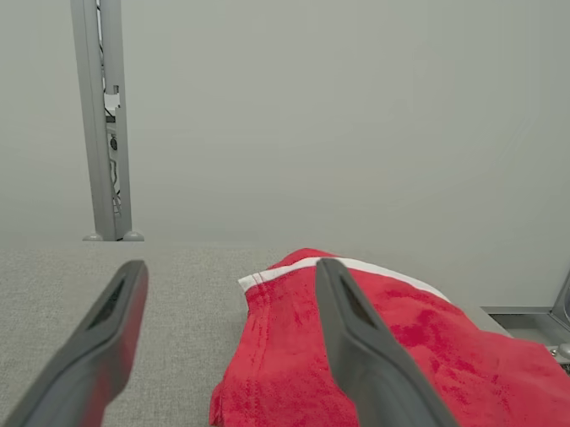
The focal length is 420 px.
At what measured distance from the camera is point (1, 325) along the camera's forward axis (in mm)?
278

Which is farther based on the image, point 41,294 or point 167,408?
point 41,294

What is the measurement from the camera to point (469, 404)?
23.5cm

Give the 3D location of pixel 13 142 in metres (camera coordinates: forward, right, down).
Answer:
(0.660, -0.463, -0.124)

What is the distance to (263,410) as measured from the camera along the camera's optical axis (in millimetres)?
209

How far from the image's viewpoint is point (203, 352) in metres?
0.288

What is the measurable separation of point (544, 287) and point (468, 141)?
421mm

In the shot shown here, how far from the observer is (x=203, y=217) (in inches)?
31.07

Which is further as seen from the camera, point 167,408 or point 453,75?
point 453,75

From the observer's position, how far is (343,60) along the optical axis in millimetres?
753

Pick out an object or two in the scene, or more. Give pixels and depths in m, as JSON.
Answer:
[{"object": "garment", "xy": [445, 370], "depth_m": 0.250}]

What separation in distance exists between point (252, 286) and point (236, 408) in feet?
0.332

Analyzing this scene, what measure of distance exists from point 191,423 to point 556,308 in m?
1.065

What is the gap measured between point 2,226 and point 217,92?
0.461m

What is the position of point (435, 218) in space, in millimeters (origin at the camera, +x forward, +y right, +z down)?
(893, 301, 12)

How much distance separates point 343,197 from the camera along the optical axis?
0.835 meters

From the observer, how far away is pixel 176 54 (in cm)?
69.1

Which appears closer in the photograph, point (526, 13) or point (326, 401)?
point (326, 401)
